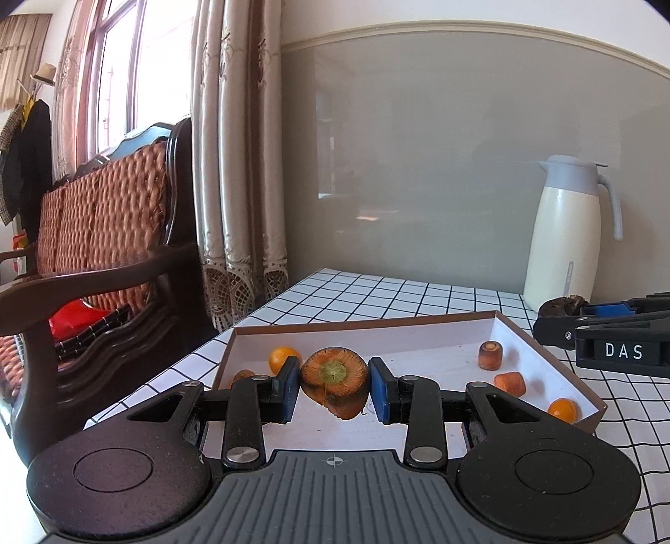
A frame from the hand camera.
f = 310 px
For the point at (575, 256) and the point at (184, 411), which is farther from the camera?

Looks like the point at (575, 256).

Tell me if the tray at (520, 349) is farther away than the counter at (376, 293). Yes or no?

No

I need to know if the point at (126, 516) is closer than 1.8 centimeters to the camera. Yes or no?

No

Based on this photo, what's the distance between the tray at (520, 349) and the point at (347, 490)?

Around 35.0 centimeters.

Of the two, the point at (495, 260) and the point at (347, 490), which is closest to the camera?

The point at (347, 490) sits closer.

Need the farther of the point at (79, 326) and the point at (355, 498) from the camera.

I think the point at (79, 326).

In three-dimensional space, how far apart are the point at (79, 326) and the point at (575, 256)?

Roughly 112.2 centimeters in a straight line.

